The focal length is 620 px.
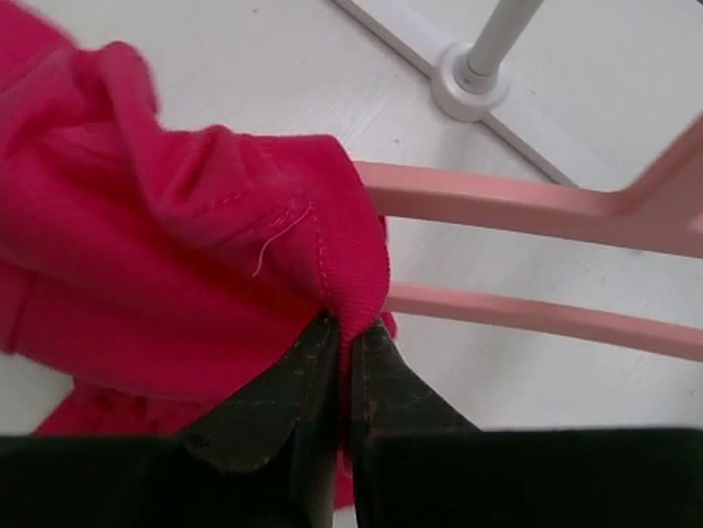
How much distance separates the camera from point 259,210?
13.6 cm

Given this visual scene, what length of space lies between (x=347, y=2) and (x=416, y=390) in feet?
1.476

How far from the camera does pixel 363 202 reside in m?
0.131

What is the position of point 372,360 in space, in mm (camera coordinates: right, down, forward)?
(4, 17, 108)

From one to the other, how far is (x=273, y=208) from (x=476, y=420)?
0.351 metres

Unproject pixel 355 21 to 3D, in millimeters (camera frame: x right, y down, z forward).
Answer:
(3, -195, 493)

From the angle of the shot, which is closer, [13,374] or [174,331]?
[174,331]

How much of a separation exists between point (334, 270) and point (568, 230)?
55mm

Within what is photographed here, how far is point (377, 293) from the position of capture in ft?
0.420

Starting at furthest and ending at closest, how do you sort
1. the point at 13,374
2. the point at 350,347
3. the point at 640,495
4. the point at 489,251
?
the point at 489,251 → the point at 13,374 → the point at 350,347 → the point at 640,495

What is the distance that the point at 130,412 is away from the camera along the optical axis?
0.383 meters

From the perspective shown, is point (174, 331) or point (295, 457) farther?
point (174, 331)

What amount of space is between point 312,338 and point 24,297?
0.100 meters

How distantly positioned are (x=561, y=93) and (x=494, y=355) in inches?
8.83

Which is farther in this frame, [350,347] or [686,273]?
[686,273]

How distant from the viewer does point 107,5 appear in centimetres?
47.1

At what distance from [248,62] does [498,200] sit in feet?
1.282

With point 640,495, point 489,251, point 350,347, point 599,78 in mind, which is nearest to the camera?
point 640,495

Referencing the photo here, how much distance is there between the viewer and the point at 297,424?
8.1cm

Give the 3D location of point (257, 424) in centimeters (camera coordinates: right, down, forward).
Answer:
(-1.2, 2.1, 8.2)

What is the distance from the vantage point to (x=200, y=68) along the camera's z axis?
1.543ft

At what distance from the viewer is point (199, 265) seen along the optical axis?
0.157m

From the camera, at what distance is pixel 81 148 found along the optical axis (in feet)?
0.517
